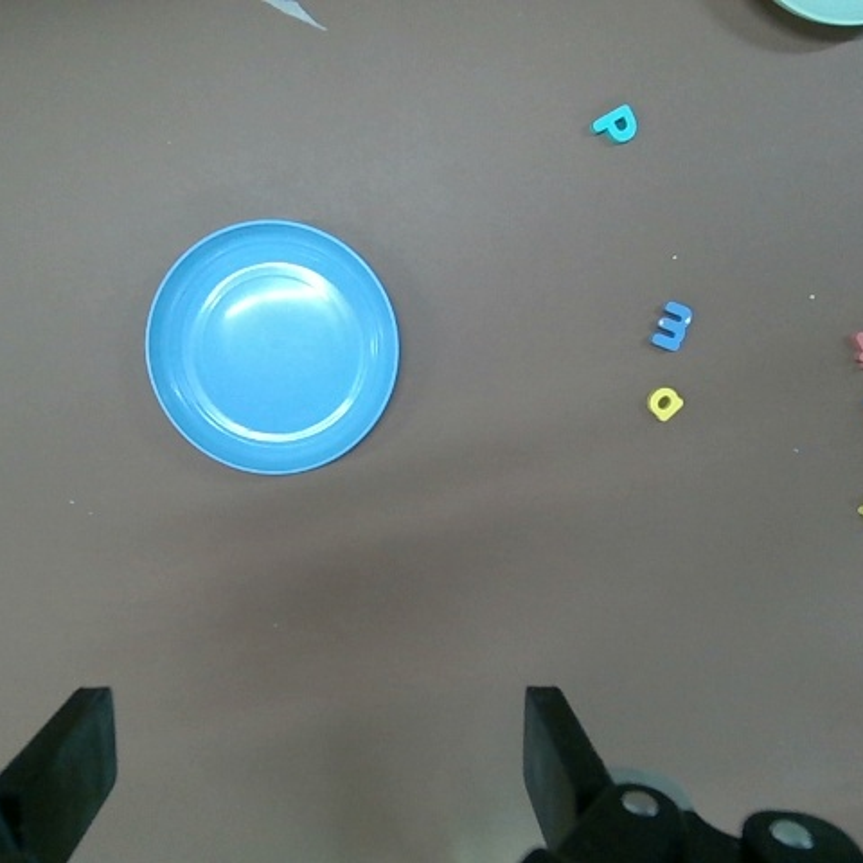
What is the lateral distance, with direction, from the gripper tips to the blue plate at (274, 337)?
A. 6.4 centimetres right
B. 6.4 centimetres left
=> B. 6.4 centimetres left
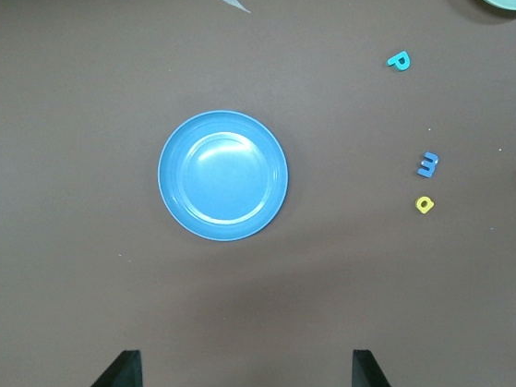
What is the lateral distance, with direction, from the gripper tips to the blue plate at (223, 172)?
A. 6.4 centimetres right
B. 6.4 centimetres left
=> B. 6.4 centimetres left
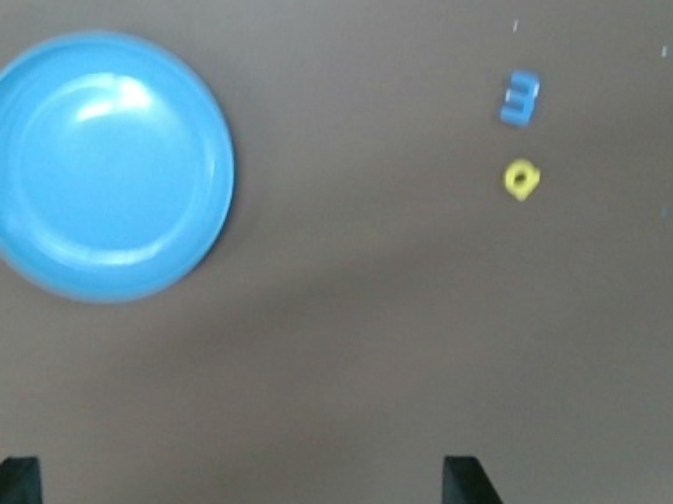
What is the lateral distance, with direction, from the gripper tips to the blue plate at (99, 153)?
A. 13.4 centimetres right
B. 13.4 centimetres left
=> B. 13.4 centimetres left
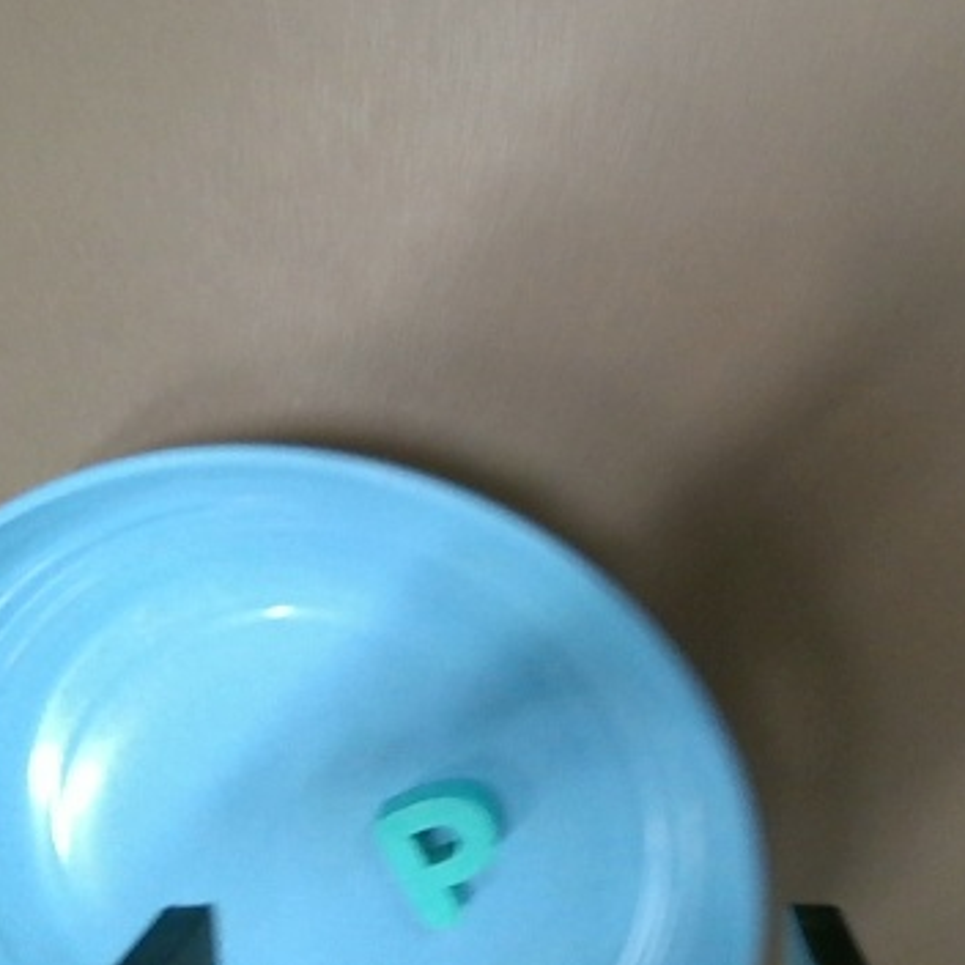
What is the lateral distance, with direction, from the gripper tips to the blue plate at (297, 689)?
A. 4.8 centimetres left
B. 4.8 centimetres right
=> A. 4.8 centimetres left
